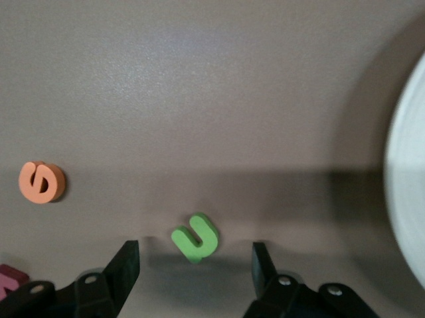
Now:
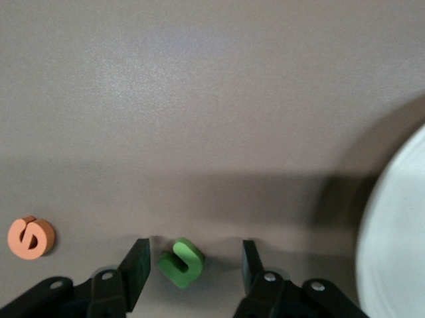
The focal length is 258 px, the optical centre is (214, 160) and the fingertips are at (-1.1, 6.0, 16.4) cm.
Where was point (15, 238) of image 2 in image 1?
[26, 181]
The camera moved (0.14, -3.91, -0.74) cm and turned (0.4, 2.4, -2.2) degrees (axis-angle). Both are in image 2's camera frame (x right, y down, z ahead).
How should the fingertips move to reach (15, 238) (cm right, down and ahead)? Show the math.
Match in image 1: (26, 181)
Lens distortion: small
Without the rotation = (26, 181) rotated by (-0.4, -2.4, 2.2) degrees = (8, 176)
Disparity in y = 176 - 238 = -62 px
Pixels from centre = 176 - 160 = 16 px
Depth = (focal length * move down - pixels from centre * move ahead) / disparity = (258 * (-3.91) - 16 * (-0.74)) / (-62) = (-1008.78 - (-11.84)) / (-62) = -996.94 / (-62) = 16.1 cm
Right of the camera ~ -12.6 cm
Down from the camera ~ 5.0 cm
From the fingertips = (right, down, depth) - fingertips = (-12.6, 5.0, 16.1) - (-1.1, 6.0, 16.4) = (-11.5, -1.0, -0.3) cm
Between the fingers? no
